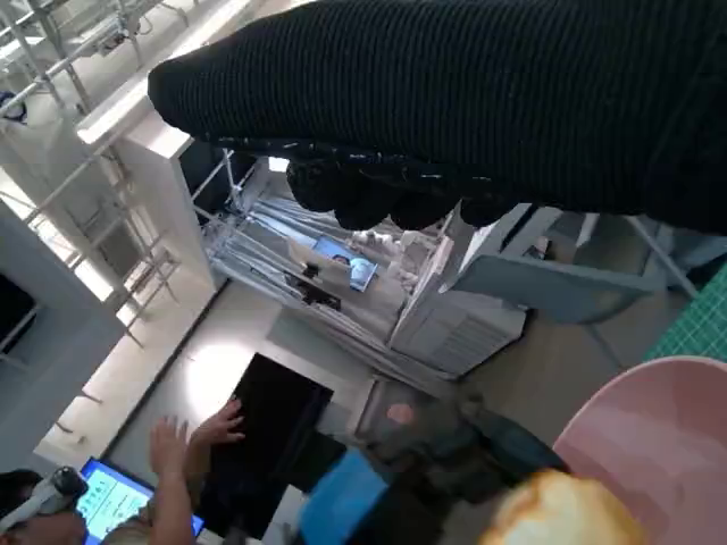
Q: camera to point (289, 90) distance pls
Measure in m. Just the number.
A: 0.083
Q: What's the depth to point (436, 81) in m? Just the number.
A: 0.076
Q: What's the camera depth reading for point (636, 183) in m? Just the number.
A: 0.071
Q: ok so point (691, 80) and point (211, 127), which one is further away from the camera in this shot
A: point (211, 127)
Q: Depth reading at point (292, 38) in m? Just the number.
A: 0.082
